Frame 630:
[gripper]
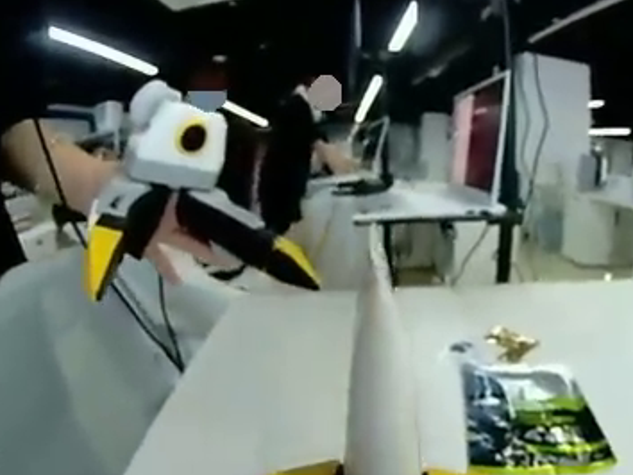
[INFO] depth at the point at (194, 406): 0.324 m
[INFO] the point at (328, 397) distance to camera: 0.330 m
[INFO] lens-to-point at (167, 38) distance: 4.018 m
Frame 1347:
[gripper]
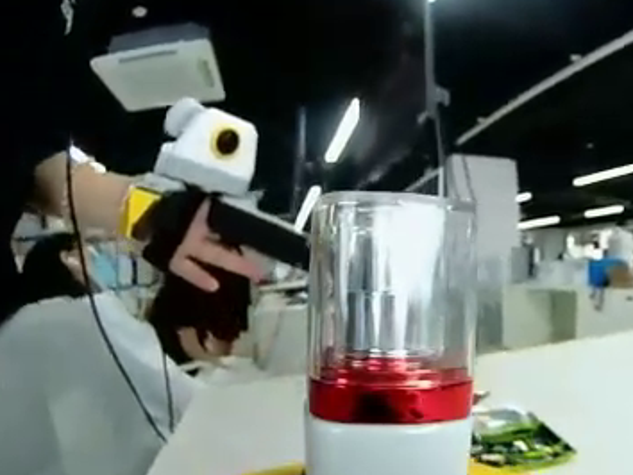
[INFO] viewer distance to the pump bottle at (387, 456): 0.070 m
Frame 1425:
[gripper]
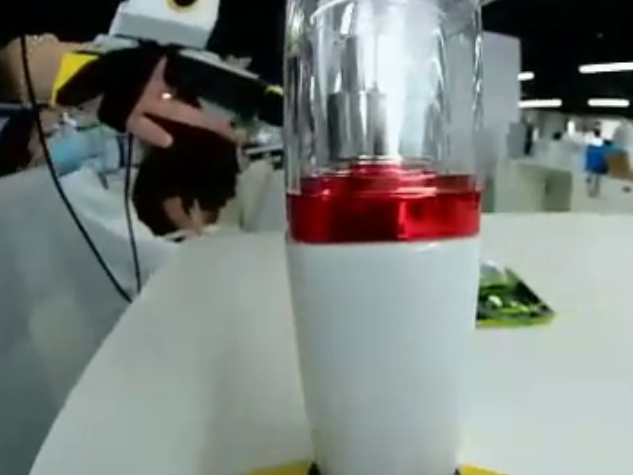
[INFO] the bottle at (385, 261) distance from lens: 0.064 m
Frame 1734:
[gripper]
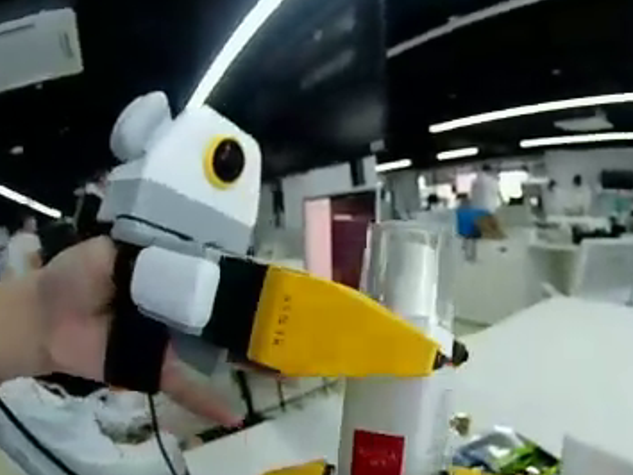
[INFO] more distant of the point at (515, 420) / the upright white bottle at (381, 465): the point at (515, 420)
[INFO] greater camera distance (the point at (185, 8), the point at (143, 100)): the point at (185, 8)
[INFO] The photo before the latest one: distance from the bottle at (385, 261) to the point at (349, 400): 0.031 m
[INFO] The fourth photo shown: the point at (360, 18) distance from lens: 0.612 m
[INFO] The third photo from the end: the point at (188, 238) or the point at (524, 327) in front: the point at (188, 238)
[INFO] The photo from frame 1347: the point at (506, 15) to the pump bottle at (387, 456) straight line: 3.190 m
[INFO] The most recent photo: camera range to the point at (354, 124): 0.640 m
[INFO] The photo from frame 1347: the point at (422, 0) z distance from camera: 0.622 m
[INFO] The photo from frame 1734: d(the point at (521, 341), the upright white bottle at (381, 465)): 0.832 m
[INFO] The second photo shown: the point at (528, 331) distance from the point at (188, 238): 3.896 m
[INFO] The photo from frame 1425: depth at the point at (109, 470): 0.149 m
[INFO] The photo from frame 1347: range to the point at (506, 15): 2.302 m
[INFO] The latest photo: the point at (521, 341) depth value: 0.759 m
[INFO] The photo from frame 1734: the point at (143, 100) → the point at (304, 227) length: 0.853 m
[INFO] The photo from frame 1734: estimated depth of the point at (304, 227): 1.018 m
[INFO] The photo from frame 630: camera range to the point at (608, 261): 2.923 m
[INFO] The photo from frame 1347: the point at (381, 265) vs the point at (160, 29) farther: the point at (160, 29)
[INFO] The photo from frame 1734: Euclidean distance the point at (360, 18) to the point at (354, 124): 0.210 m
